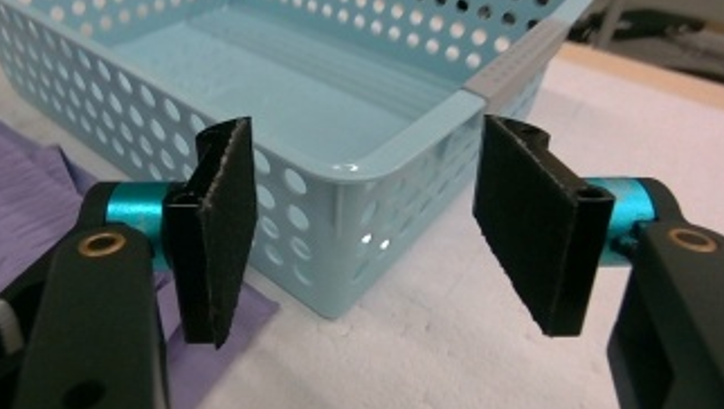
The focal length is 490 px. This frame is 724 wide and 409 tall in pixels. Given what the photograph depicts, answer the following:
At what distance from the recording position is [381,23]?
33.3cm

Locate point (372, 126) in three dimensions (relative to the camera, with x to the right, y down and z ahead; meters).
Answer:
(0.005, -0.045, 0.279)

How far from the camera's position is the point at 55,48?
0.678ft

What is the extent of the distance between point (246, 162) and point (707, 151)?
0.970ft

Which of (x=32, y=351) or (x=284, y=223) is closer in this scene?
(x=32, y=351)

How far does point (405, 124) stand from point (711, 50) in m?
2.183

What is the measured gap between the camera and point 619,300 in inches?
8.24

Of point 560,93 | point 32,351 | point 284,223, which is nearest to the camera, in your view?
point 32,351

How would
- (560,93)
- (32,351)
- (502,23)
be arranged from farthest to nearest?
(560,93), (502,23), (32,351)

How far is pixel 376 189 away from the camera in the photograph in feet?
0.500

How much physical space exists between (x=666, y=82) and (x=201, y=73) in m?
0.338

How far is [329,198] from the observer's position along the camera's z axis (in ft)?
0.460

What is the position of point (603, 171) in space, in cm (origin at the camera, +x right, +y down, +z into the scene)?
(13.0, -1.8, 27.3)

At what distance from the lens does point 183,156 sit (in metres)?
0.187

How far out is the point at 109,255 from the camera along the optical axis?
0.066 meters

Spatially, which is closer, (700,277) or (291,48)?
(700,277)

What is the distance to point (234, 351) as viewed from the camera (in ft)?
0.591

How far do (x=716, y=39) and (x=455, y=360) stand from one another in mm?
2386

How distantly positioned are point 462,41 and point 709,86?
21.3 centimetres

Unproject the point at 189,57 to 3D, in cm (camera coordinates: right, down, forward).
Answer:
(-12.2, -10.4, 33.4)

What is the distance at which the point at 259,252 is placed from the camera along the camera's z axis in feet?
0.638

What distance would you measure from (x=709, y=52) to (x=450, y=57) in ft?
6.866
